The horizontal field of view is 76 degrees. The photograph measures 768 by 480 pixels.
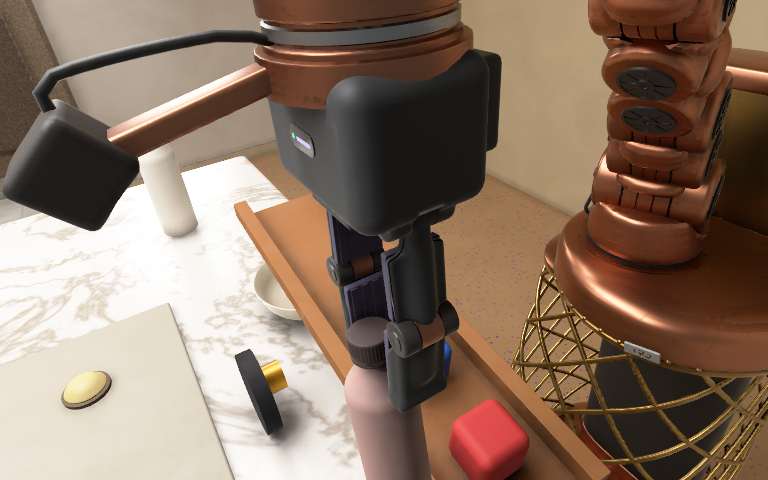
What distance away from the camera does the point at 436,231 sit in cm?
259.5

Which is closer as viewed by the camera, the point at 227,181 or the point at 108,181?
the point at 108,181

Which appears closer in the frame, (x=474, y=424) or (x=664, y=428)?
(x=474, y=424)

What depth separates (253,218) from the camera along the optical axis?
66.6 centimetres

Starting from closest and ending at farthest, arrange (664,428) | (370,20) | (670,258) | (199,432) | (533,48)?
(370,20) → (199,432) → (670,258) → (664,428) → (533,48)

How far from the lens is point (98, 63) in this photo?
0.407ft

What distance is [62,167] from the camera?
0.398 feet

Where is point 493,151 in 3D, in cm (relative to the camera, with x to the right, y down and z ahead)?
(66.6, -53.9, 298.1)

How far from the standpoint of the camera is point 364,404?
22.6 cm

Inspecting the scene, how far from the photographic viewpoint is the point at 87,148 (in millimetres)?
122

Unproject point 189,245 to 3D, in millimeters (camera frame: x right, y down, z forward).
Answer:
(-378, 11, 952)

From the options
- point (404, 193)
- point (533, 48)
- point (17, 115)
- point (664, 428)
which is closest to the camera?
point (404, 193)

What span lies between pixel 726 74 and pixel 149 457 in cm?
77.6

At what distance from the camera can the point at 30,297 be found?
85.2cm

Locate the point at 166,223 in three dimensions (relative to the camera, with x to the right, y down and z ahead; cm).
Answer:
(-42.7, -3.2, 96.2)

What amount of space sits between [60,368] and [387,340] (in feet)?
2.255

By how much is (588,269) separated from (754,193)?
0.294 metres

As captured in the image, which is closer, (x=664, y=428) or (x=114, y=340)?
(x=114, y=340)

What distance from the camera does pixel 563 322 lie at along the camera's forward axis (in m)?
1.963

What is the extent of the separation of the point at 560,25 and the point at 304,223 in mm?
2064

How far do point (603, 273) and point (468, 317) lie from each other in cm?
136.9

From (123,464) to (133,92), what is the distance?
302.7cm

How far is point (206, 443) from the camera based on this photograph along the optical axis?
1.872 feet
